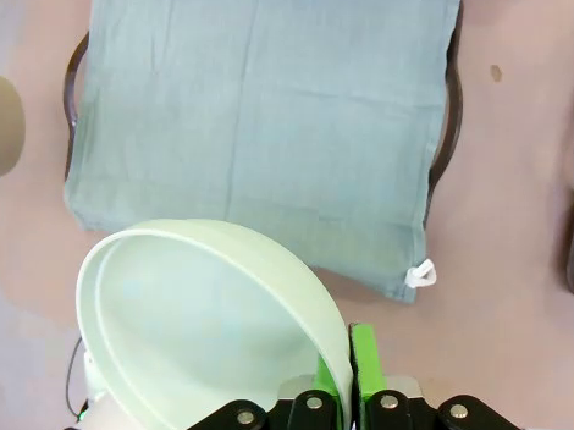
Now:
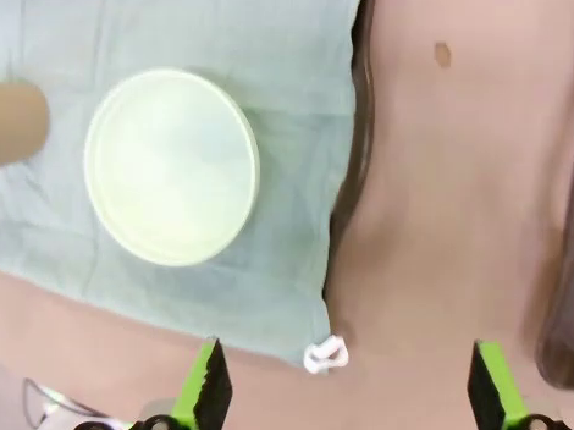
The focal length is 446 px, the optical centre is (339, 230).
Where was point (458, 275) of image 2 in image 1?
[506, 219]
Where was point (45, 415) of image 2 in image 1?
[87, 402]
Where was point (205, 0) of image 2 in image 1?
[341, 24]
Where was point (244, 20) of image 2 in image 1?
[370, 40]
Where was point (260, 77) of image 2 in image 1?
[380, 79]
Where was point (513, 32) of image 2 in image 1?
[538, 61]
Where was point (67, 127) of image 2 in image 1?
[211, 104]
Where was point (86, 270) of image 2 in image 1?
[215, 218]
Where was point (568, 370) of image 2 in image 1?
out of view
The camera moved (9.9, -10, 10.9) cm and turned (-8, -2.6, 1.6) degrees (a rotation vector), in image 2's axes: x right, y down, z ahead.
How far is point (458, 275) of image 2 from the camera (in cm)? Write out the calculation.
Match in image 1: (506, 219)
Lens distortion: too large to triangulate
Depth by eye: about 28.4 cm
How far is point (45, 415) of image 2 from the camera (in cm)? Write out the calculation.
Match in image 1: (87, 402)
Lens distortion: too large to triangulate
Depth by eye: about 59.3 cm
